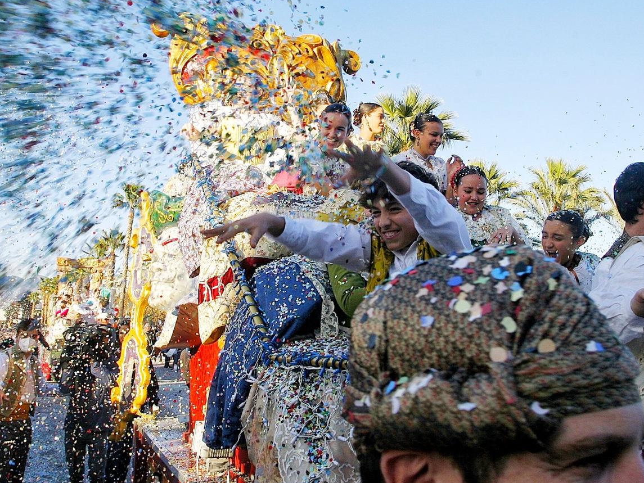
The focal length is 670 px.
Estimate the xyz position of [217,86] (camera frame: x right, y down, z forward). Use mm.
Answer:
(-666, -991, 4254)

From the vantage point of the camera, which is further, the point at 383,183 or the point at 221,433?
the point at 221,433

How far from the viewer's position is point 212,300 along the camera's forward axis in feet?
14.1

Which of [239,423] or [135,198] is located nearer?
[239,423]

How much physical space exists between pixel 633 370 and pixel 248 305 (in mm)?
2508

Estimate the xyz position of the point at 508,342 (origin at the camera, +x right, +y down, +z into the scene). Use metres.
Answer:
(0.25, 0.14, 0.92)

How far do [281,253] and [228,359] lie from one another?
0.68 m

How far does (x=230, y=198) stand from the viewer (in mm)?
3941

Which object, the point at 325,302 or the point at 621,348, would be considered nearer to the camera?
the point at 621,348

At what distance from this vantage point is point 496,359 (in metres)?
0.92

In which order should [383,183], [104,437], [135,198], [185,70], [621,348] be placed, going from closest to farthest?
[621,348], [383,183], [185,70], [135,198], [104,437]

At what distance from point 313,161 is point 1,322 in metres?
22.2

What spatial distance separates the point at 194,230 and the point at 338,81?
1456mm

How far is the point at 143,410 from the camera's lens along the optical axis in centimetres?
808

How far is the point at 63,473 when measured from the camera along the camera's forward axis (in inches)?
345

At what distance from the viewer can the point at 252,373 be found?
312cm

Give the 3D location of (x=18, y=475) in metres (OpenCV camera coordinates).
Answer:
(-2.58, 1.98, 5.93)

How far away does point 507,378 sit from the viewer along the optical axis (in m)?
0.90

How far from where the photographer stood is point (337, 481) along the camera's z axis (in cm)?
257

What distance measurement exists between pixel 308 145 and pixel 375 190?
3.63 ft

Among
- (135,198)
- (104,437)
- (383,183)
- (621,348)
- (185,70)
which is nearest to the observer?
(621,348)

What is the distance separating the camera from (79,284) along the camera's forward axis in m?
11.1

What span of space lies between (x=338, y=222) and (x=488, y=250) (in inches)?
91.5
